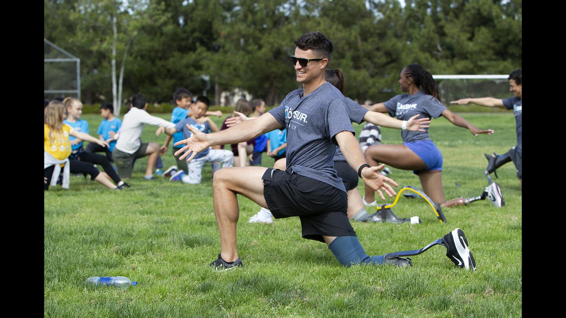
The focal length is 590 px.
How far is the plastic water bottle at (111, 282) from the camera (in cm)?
435.5
